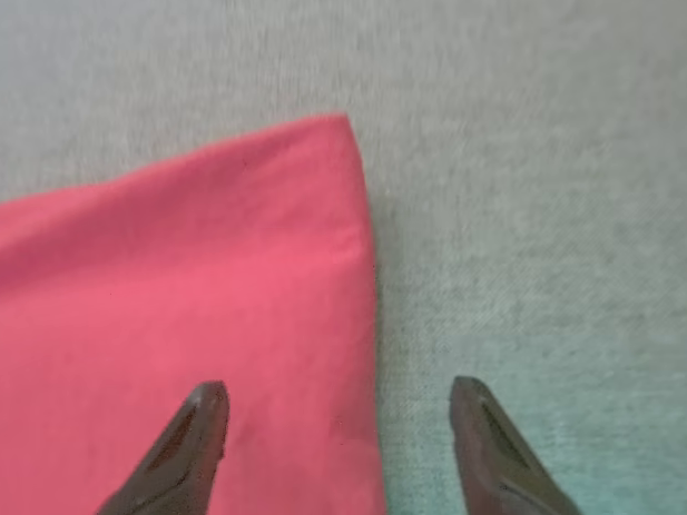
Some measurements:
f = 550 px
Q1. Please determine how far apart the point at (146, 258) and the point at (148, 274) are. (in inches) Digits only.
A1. 0.2

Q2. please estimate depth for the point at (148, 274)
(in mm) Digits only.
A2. 151

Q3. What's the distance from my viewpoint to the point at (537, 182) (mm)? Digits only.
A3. 157

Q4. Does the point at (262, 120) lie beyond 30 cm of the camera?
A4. No

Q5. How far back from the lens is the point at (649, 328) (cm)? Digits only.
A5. 13.1

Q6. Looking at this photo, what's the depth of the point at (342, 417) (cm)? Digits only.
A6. 12.3

